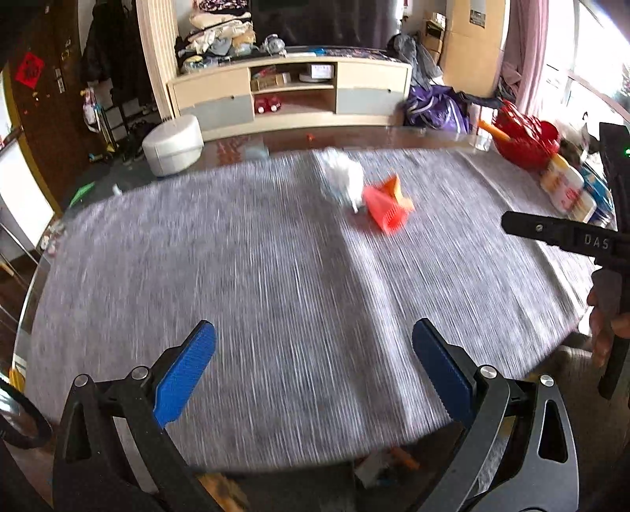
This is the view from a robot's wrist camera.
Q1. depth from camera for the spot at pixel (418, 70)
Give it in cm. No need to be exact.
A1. It's about 120 cm away.

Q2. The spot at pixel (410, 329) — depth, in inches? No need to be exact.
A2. It's about 8 in away.

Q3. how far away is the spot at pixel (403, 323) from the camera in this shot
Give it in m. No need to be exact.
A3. Estimated at 0.20 m.

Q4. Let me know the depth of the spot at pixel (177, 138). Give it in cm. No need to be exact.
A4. It's about 88 cm away.

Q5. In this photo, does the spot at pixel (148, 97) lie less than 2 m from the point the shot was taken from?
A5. Yes

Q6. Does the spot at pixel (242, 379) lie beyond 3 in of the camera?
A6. Yes

